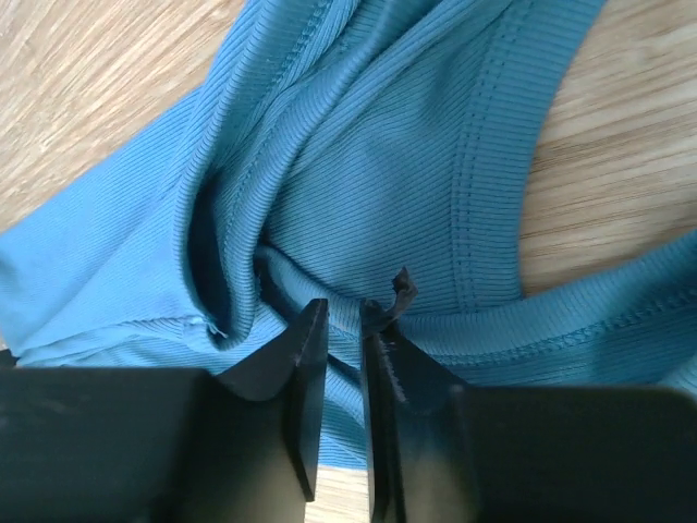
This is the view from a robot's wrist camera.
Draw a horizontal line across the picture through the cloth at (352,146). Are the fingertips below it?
Yes.
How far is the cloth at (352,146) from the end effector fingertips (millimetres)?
Something like 56 mm.
